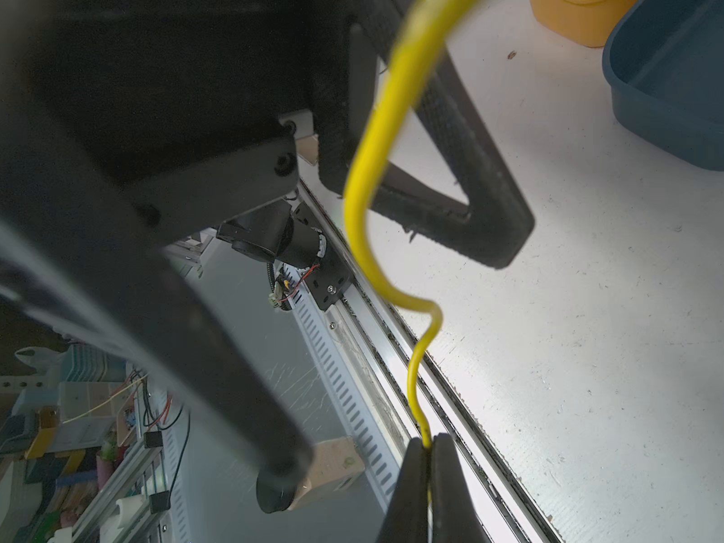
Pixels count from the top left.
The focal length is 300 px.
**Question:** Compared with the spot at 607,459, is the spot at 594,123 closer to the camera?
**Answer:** No

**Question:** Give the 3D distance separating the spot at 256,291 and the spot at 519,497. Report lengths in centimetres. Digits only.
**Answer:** 50.5

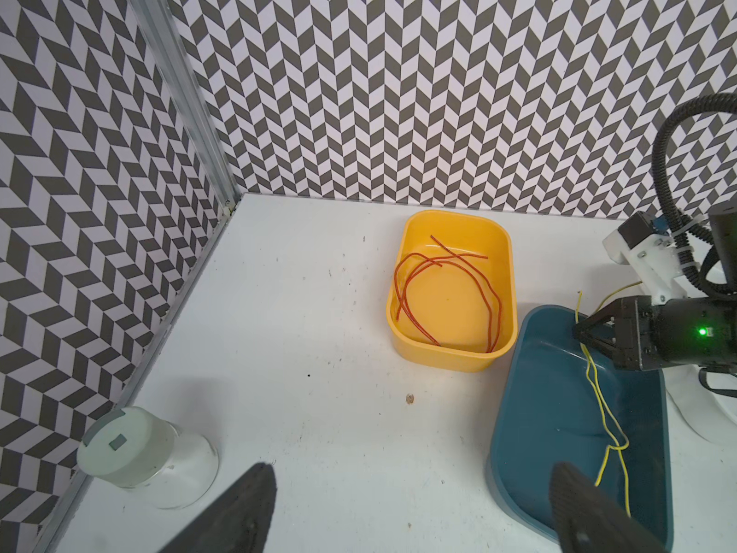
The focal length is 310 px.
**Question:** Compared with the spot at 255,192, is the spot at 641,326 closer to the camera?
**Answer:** Yes

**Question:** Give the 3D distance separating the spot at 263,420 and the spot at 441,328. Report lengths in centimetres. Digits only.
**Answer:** 26.5

